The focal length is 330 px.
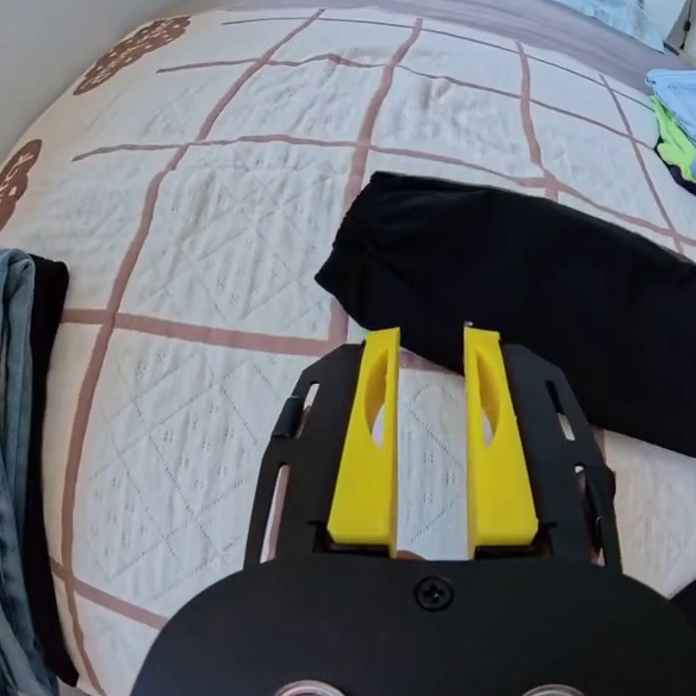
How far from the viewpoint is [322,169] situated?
1.077 feet

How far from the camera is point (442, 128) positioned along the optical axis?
0.354 m

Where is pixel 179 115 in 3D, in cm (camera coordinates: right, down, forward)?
(-25.6, -31.9, 38.1)

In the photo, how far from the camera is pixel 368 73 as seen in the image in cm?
40.5

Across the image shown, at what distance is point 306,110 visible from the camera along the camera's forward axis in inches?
14.52

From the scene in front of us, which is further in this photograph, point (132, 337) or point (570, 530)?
point (132, 337)

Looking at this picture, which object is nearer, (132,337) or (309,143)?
(132,337)

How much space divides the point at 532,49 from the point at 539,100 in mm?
291

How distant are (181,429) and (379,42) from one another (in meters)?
0.665

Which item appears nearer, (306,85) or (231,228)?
(231,228)

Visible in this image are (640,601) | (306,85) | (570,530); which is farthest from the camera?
(306,85)

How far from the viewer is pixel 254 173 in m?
0.329

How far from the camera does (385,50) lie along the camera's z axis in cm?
43.7

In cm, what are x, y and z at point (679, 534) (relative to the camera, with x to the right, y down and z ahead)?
(30.3, 18.8, 18.2)

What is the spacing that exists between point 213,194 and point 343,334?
0.689 feet

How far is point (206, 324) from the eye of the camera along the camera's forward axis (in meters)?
0.278

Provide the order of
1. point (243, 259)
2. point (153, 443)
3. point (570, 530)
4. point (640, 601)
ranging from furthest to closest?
point (243, 259)
point (153, 443)
point (570, 530)
point (640, 601)

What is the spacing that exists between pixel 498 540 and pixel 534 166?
1.416ft

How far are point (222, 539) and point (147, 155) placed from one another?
43.2cm

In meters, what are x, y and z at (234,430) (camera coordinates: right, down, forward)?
(-0.088, 0.062, 0.246)

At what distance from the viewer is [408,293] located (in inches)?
10.40

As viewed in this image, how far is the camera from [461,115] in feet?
1.205

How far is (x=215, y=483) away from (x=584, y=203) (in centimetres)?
48.0
